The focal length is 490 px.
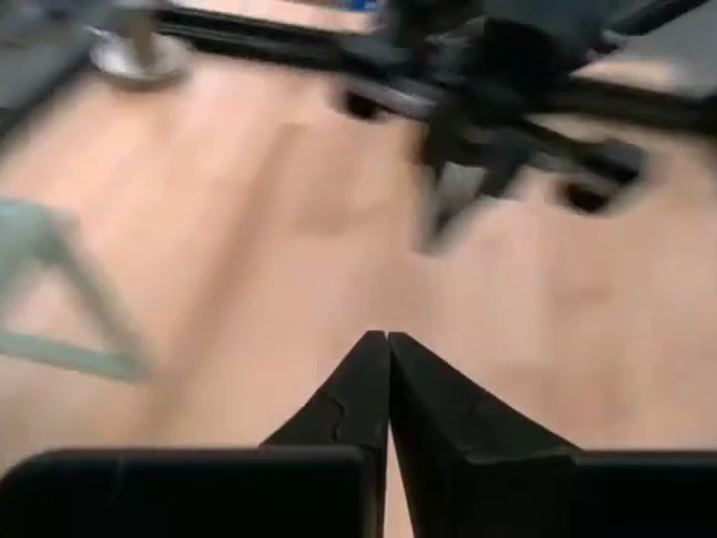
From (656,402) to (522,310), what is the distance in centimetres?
11.2

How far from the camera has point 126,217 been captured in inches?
16.21

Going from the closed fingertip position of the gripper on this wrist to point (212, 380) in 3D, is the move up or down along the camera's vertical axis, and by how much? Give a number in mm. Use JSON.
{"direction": "down", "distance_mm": 55}

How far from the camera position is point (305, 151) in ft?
1.623

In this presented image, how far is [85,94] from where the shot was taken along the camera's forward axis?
0.521m

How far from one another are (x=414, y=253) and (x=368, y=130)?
0.591ft

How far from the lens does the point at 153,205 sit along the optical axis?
424mm

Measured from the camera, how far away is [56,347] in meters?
0.327

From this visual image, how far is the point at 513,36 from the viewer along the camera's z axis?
0.242 meters

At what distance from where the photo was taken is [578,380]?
0.354 m

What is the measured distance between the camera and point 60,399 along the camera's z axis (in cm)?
30.4

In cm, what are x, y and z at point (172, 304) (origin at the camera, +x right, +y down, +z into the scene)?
(-14.0, 2.7, 36.0)

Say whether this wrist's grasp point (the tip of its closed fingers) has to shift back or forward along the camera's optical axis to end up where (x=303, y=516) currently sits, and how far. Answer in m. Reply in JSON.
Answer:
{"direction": "back", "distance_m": 0.074}

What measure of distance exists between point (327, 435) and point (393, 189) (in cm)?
42.2

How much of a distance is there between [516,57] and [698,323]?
0.288 meters

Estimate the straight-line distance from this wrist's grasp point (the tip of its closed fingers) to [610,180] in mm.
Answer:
219

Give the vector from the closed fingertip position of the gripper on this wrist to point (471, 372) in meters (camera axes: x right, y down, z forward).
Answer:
(0.074, 0.054, 0.239)

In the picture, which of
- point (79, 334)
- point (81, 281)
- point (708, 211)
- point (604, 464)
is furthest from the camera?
point (708, 211)

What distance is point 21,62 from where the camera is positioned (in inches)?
79.50

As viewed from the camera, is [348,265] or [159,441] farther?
[348,265]

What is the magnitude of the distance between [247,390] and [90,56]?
18.61 inches

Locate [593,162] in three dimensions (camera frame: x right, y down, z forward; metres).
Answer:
(0.129, -0.059, 0.269)

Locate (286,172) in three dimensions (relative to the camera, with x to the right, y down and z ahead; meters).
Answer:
(-0.071, -0.094, 0.471)

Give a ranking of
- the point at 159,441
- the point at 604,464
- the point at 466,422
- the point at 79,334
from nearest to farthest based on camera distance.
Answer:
the point at 604,464 < the point at 466,422 < the point at 159,441 < the point at 79,334

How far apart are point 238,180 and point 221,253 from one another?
9.3 centimetres

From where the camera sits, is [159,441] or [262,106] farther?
[262,106]

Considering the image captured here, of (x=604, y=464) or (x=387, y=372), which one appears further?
(x=387, y=372)
